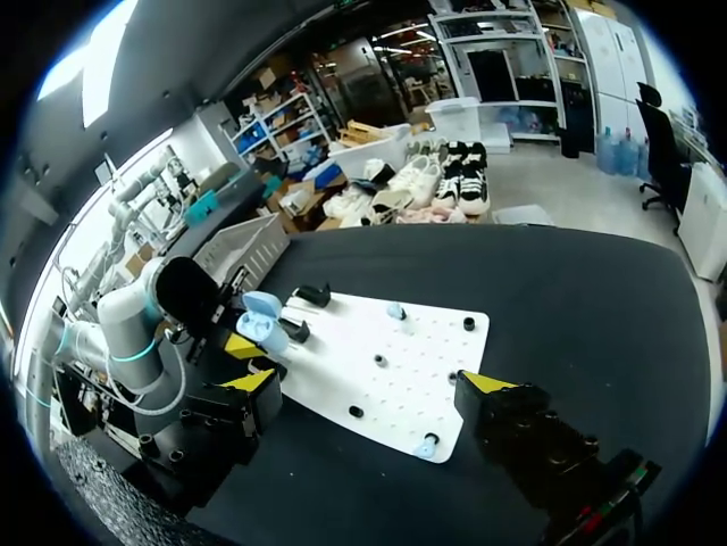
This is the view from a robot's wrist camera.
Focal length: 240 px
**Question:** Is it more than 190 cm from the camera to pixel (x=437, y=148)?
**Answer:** no

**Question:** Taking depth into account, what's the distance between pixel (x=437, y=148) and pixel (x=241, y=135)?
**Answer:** About 438.6 cm, straight-line.

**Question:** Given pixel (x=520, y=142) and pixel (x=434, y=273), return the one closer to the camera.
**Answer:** pixel (x=434, y=273)

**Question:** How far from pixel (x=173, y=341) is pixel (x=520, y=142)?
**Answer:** It's about 340.4 cm.

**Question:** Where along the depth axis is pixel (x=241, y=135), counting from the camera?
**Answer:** About 352.6 cm from the camera.

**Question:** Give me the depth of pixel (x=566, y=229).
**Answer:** The camera is 26.6 cm from pixel (x=566, y=229).

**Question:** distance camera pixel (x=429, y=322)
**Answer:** 25.7 cm or so.

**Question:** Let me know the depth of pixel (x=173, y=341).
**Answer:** Around 24.1 cm.

